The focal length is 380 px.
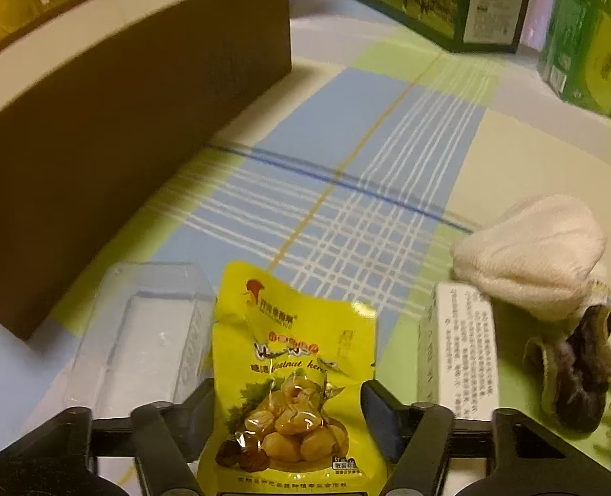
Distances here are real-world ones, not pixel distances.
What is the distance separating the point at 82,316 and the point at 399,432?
179 millimetres

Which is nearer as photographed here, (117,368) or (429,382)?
(429,382)

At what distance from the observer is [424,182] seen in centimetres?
24.5

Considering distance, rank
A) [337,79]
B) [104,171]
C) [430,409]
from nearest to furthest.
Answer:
[430,409], [104,171], [337,79]

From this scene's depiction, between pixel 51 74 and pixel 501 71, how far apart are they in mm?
426

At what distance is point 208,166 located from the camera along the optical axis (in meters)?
0.261

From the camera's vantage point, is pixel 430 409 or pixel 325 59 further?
pixel 325 59

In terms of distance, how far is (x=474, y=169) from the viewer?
25.5 centimetres

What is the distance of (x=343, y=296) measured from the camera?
19.3 centimetres

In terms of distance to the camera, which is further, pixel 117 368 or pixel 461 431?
pixel 117 368

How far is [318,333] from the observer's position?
0.494 ft

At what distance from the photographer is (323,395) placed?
12.8cm

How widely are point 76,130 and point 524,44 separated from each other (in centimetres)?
55.8

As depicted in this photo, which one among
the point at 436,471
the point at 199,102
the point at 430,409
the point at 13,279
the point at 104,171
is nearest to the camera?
the point at 436,471

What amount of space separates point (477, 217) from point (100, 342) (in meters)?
0.232

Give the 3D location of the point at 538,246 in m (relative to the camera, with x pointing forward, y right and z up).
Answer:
(0.136, 0.094, 0.003)

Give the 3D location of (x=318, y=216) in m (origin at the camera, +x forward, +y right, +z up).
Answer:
(0.227, 0.008, 0.019)

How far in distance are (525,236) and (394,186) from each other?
0.109m

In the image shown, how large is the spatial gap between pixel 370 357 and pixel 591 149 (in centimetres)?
31.1

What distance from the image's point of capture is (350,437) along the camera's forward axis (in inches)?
4.67

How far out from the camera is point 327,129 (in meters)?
0.284

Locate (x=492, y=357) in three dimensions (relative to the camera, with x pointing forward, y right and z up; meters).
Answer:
(0.131, 0.072, -0.040)

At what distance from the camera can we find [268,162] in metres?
0.260
